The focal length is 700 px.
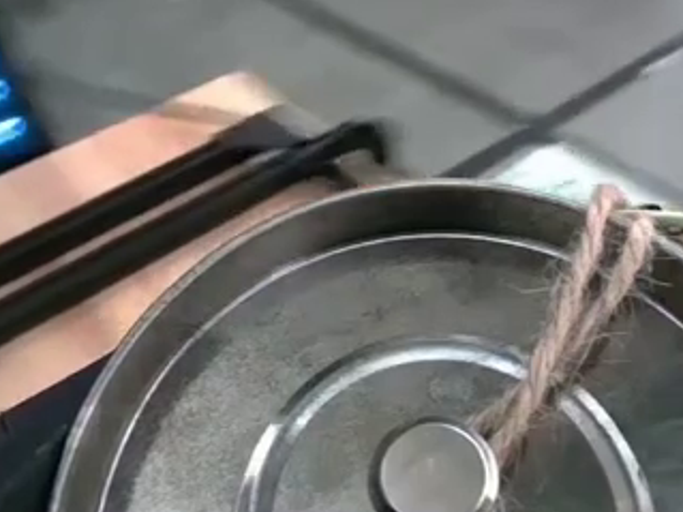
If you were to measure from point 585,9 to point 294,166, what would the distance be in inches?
90.19

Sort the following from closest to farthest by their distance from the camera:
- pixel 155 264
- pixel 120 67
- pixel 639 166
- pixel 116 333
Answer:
pixel 116 333
pixel 155 264
pixel 639 166
pixel 120 67

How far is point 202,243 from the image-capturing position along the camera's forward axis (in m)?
0.513

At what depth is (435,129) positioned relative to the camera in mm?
2023

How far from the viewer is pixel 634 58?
2.200m

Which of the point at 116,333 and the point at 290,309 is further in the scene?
the point at 116,333

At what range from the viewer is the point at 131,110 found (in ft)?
7.389

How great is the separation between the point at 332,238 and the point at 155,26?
2814 millimetres

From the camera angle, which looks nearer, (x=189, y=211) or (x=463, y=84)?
(x=189, y=211)

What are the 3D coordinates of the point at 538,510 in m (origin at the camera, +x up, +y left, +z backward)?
(-0.029, -0.022, -0.078)

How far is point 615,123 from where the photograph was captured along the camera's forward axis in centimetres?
196.9

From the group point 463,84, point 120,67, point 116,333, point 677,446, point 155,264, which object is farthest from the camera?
point 120,67

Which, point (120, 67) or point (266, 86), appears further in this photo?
point (120, 67)

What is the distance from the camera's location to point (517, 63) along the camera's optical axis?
2.245 meters

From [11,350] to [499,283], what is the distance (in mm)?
435

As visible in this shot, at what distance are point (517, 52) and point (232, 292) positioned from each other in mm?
2373

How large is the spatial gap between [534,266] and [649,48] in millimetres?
2455

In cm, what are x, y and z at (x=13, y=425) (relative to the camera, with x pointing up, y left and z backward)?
(-1.8, 3.4, -7.4)

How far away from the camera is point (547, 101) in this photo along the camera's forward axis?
2.067 m

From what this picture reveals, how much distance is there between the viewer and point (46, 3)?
114.84 inches

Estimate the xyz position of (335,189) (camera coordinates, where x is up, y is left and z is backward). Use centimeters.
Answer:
(5.2, 0.4, -54.4)

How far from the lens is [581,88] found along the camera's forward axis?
2.097 m

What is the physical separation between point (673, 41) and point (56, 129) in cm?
202.7
